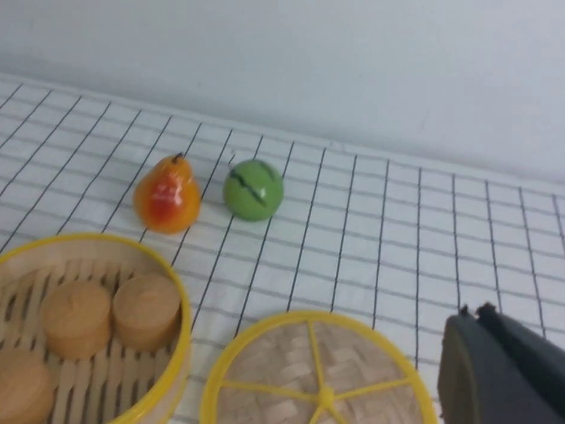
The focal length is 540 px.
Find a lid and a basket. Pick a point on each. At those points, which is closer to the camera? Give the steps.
Lid: at (283, 378), depth ≈ 52.0 cm
Basket: at (68, 239), depth ≈ 58.0 cm
Comparison: 52.0 < 58.0
Closer: lid
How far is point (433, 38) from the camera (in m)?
0.730
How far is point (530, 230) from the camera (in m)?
0.742
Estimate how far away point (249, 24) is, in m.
0.777
